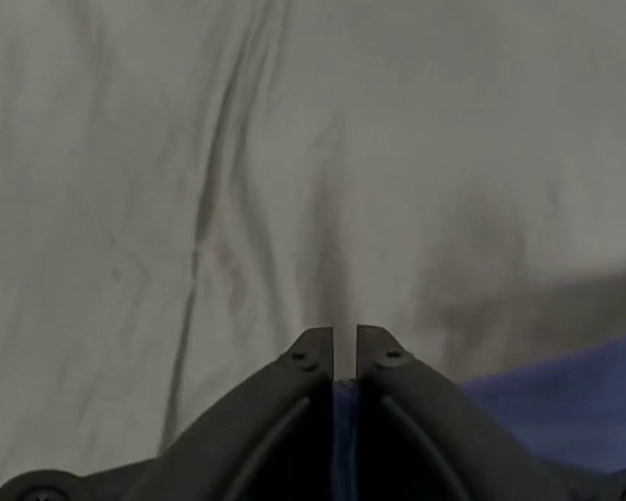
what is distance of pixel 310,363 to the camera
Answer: 3.9 inches
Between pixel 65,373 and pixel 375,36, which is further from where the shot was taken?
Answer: pixel 375,36
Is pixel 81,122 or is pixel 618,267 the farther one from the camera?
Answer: pixel 81,122
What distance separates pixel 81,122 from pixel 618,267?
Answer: 11.3 inches
